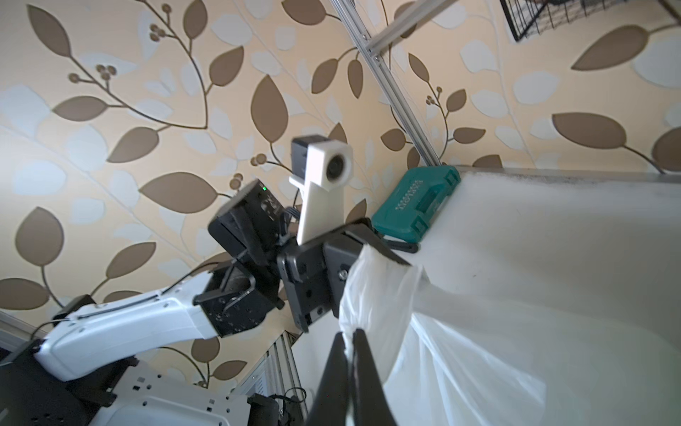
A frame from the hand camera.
**Question:** How distant is pixel <506, 34> from pixel <272, 330> (centimetres)? Round it.
**Answer:** 89 centimetres

**Question:** Estimate the distance between the camera and pixel <506, 34>. Use centimetres. Round it.
**Answer:** 42 centimetres

**Question:** From pixel <106, 30>, how far is pixel <108, 359> (centimetres)? Round it.
**Answer:** 59 centimetres

**Question:** I need the actual distance from pixel <103, 122> to pixel <222, 195>, not the on-screen one. Use centimetres. Round it.
**Answer:** 26 centimetres

